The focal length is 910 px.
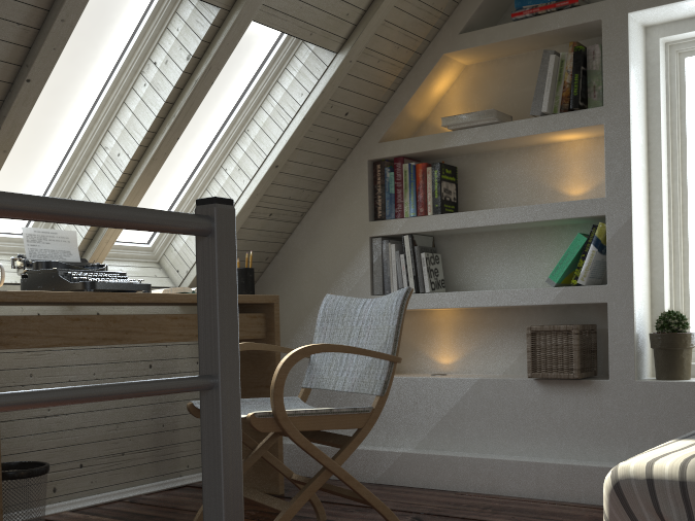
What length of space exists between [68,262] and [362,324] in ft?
3.56

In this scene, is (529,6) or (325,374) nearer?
(325,374)

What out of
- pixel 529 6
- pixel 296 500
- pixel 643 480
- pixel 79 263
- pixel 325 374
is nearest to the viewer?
pixel 643 480

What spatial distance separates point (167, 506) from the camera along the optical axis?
3.39 meters

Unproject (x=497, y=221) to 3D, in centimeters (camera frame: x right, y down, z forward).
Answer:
(59, -15, 361)

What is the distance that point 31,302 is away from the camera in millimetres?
2714

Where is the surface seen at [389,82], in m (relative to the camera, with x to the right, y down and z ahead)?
(0.17, -0.73, 3.84)

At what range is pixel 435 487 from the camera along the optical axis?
363 centimetres

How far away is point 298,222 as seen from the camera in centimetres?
417

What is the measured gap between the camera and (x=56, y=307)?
341 centimetres

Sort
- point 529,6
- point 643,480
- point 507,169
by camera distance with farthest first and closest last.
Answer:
point 507,169, point 529,6, point 643,480

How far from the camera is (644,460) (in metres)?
1.46

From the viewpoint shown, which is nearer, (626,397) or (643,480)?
(643,480)

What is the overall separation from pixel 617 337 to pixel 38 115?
219 centimetres

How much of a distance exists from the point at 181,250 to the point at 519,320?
4.79ft

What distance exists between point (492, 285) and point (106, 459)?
5.70ft

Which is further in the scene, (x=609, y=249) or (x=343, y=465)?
(x=343, y=465)

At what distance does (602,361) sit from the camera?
355cm

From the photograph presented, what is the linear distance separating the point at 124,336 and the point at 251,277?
2.34 ft

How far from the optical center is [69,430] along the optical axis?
3.41m

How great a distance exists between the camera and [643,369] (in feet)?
11.0

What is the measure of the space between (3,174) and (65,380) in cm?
80

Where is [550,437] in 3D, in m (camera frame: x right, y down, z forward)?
(0.77, 0.68, 3.44)
